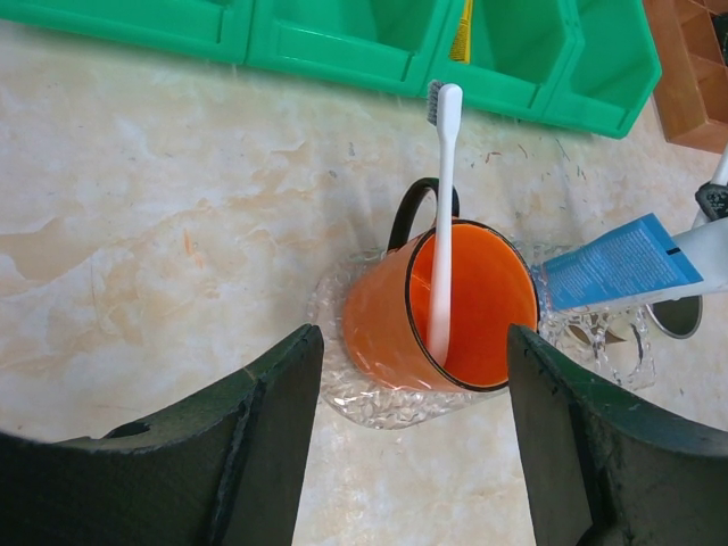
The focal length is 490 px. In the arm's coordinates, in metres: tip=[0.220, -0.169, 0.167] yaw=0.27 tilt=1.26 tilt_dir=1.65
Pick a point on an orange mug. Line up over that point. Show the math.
Orange mug: at (379, 330)
Going straight down, the gripper lands at: (272, 385)
Offset right in the image ≈ 0.036 m
Offset up in the image ≈ 0.025 m
Image right, in the arm's axes = (cos(yaw), sin(yaw)) = (cos(0.27), sin(0.27)) = (0.964, 0.267)
Image up, in the arm's axes = (-sin(yaw), cos(yaw)) = (-0.267, 0.964)
Move = offset right · image right + offset up · image up = 0.036 · (0.964, 0.267) + 0.025 · (-0.267, 0.964) = (0.028, 0.034) m
New position = tip + move = (0.220, -0.169) + (0.028, 0.034) = (0.248, -0.135) m
Distance to move = √(0.028² + 0.034²) = 0.044 m
Lined up to begin with (within 0.02 m)? 0.044 ≥ 0.02, so no
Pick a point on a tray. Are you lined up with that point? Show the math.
Tray: at (369, 405)
Going straight down, the gripper lands at: (272, 385)
Offset right in the image ≈ 0.060 m
Offset up in the image ≈ -0.008 m
Image right, in the arm's axes = (cos(yaw), sin(yaw)) = (cos(0.27), sin(0.27)) = (0.964, 0.267)
Image up, in the arm's axes = (-sin(yaw), cos(yaw)) = (-0.267, 0.964)
Move = offset right · image right + offset up · image up = 0.060 · (0.964, 0.267) + (-0.008) · (-0.267, 0.964) = (0.060, 0.008) m
New position = tip + move = (0.220, -0.169) + (0.060, 0.008) = (0.280, -0.161) m
Distance to move = √(0.060² + 0.008²) = 0.061 m
Lined up (within 0.02 m)? 0.061 ≥ 0.02, so no
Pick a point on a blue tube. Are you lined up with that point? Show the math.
Blue tube: at (617, 264)
Going straight down, the gripper lands at: (272, 385)
Offset right in the image ≈ 0.141 m
Offset up in the image ≈ 0.059 m
Image right, in the arm's axes = (cos(yaw), sin(yaw)) = (cos(0.27), sin(0.27)) = (0.964, 0.267)
Image up, in the arm's axes = (-sin(yaw), cos(yaw)) = (-0.267, 0.964)
Move = offset right · image right + offset up · image up = 0.141 · (0.964, 0.267) + 0.059 · (-0.267, 0.964) = (0.120, 0.095) m
New position = tip + move = (0.220, -0.169) + (0.120, 0.095) = (0.340, -0.074) m
Distance to move = √(0.120² + 0.095²) = 0.153 m
Lined up (within 0.02 m)? 0.153 ≥ 0.02, so no
